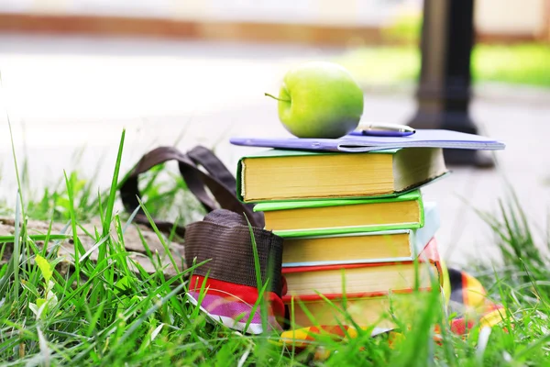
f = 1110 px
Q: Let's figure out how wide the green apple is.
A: 7.1 cm
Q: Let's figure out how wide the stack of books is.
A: 19.9 cm
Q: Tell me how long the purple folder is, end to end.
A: 23.6 cm
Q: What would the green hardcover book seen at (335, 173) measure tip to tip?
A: 18.5 cm
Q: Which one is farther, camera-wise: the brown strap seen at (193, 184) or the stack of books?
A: the brown strap
